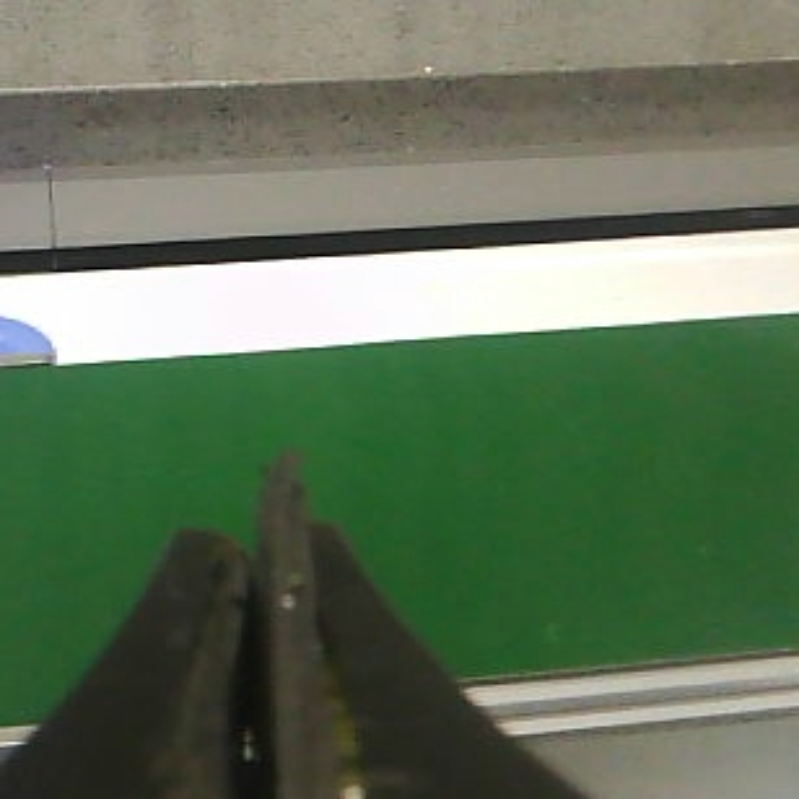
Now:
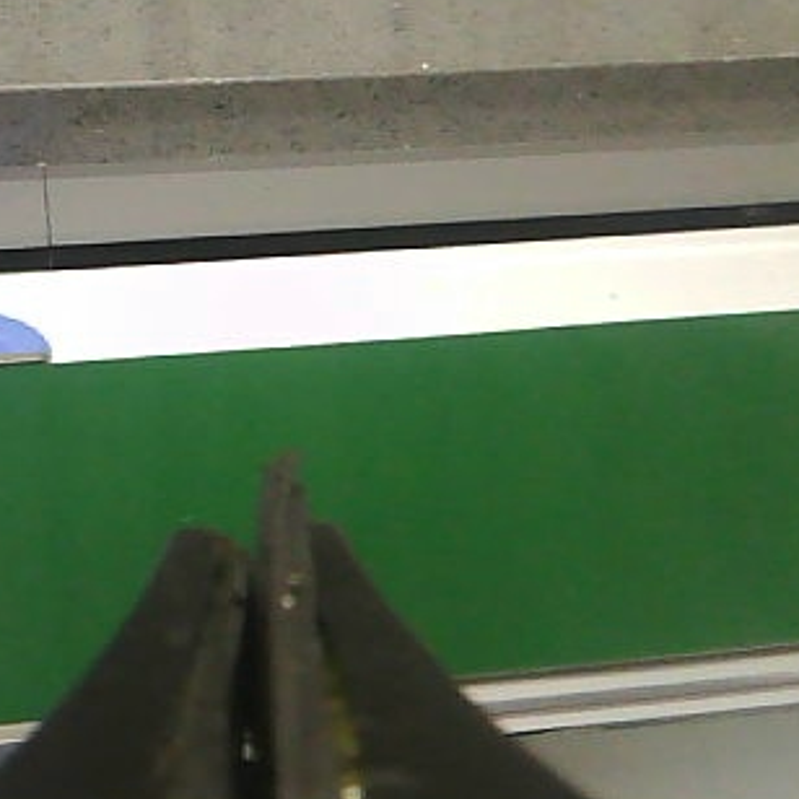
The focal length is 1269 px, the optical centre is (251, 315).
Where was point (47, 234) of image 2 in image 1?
[51, 236]
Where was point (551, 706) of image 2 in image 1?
[550, 710]
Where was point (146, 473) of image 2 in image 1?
[151, 475]
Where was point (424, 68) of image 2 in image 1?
[427, 72]
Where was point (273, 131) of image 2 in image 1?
[277, 133]
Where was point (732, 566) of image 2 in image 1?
[736, 570]
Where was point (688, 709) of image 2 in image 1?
[692, 712]
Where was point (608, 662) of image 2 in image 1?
[612, 665]
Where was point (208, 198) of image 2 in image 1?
[212, 201]
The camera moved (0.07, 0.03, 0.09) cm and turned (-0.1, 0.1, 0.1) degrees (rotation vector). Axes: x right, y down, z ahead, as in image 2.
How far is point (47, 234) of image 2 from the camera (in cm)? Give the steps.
Same point in image 1: (51, 236)
Lens distortion: small
Without the rotation = (51, 236) rotated by (0.1, -0.1, -0.1) degrees = (49, 234)
Disparity in x = 49 - 47 = 2 px, too small to triangulate
Depth: about 60.7 cm
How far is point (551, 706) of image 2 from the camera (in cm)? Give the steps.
Same point in image 1: (550, 710)
Lens distortion: small
Without the rotation = (550, 710) rotated by (0.1, -0.1, -0.1) degrees = (548, 707)
Disparity in x = 548 - 551 = -3 px, too small to triangulate
Depth: about 33.2 cm
